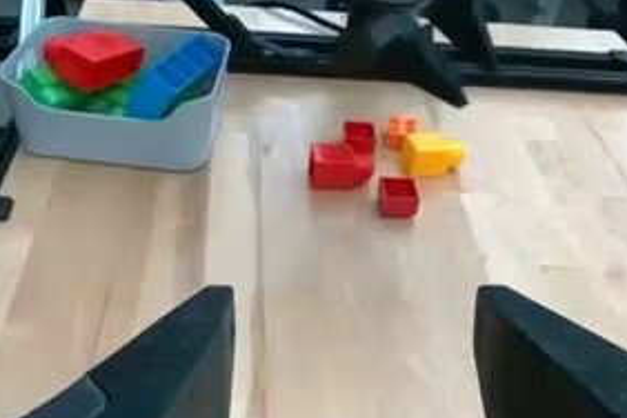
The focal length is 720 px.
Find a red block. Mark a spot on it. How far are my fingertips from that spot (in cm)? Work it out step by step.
Where the fingertips would meet: pixel (355, 310), depth ≈ 10.9 cm
Red block: pixel (92, 58), depth ≈ 65.0 cm
Ahead = object depth - fingertip depth = 65.0 - 10.9 = 54.1 cm
Right of the fingertips ≈ -18.4 cm
Down from the fingertips ≈ -13.4 cm
Straight-line distance = sqrt(ahead^2 + right^2 + down^2) = sqrt(54.1^2 + (-18.4)^2 + (-13.4)^2) = 58.7 cm
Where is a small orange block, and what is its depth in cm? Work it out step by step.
Position in the image: (432, 154)
Opposite edges: (403, 155), (463, 155)
Span in pixels = 463 - 403 = 60 px
Actual span ≈ 5.8 cm
Distance from the camera = focal length * actual span / span in pixels = 720 * 5.8 / 60 = 69.6 cm
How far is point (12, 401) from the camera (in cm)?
46.4
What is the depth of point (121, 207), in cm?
62.5
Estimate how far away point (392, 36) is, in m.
0.500
